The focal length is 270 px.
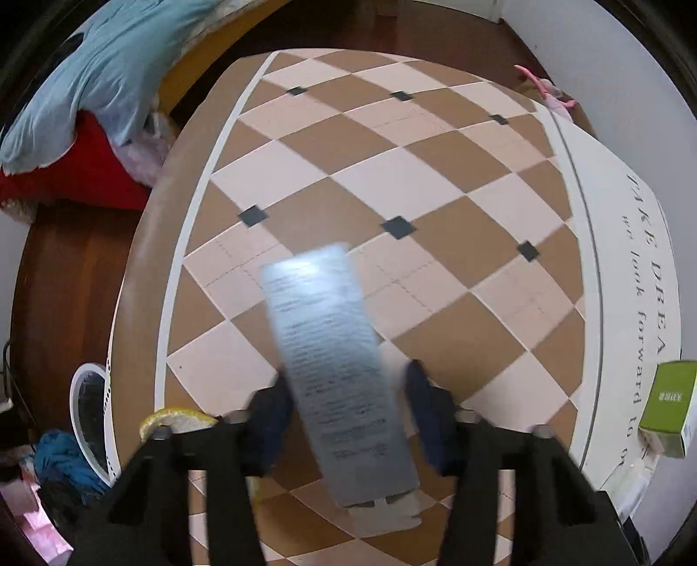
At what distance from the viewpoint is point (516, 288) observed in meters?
0.134

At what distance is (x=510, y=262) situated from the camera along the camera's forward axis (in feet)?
0.451

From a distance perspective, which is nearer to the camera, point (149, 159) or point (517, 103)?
point (517, 103)

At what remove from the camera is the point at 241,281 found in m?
0.136

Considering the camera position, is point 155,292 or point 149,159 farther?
point 149,159

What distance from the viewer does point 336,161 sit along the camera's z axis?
0.495ft

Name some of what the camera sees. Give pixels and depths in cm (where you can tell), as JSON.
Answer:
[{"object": "grey-blue box", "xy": [335, 375]}, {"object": "checkered table", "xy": [391, 183], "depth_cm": 14.7}]

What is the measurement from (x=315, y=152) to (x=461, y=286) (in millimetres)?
121

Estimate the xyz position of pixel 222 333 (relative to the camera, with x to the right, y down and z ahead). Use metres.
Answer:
(-0.069, 0.020, 0.131)

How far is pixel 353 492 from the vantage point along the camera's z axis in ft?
0.351

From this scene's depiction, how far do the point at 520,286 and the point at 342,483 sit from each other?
14.4 centimetres

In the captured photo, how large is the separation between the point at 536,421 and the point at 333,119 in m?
0.237

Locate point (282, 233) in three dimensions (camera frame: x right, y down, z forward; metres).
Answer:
(-0.038, -0.034, 0.142)

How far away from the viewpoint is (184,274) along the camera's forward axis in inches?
5.41

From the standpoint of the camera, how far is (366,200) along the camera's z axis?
14.5 centimetres

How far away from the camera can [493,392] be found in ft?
0.405

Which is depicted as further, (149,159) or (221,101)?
(149,159)

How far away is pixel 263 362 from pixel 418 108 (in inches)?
7.93
